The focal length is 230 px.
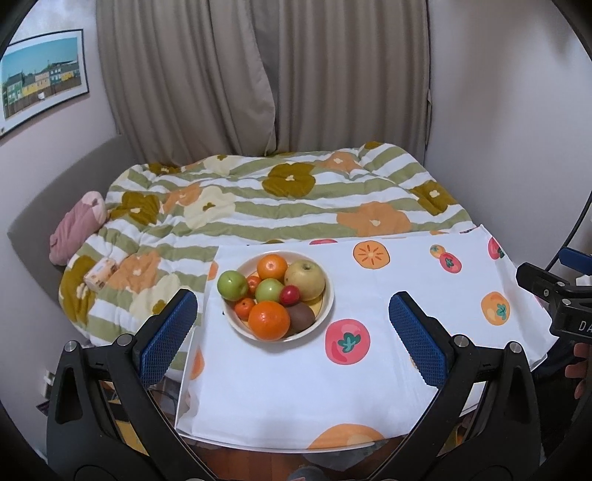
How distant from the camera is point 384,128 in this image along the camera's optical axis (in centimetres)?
134.3

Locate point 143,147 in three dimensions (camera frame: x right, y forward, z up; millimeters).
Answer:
(-1073, 1297, 568)

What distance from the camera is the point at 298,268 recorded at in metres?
0.379

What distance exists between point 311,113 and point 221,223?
2.847ft

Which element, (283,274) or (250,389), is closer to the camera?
(250,389)

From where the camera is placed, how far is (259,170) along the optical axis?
1.187 m

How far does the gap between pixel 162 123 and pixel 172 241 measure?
35.91 inches

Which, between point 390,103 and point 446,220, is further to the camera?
point 390,103

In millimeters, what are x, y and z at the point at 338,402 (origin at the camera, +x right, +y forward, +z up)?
(65, 253, -253)

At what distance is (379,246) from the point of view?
49.1 centimetres

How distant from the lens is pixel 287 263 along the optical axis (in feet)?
1.412

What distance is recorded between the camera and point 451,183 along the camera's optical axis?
1.124 m

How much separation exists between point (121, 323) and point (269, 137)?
1.156 metres

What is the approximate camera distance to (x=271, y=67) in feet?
3.523

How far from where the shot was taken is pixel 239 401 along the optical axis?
261mm

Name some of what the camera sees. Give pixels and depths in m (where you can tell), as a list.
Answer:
- yellow apple (304, 279): 0.366 m
- small box (100, 274): 0.605 m
- pink cushion (78, 229)
- small red fruit (289, 295): 0.345 m
- striped floral quilt (296, 207): 0.935 m
- brown kiwi (300, 317): 0.332 m

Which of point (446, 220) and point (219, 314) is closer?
point (219, 314)

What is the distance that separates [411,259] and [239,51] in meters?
1.228
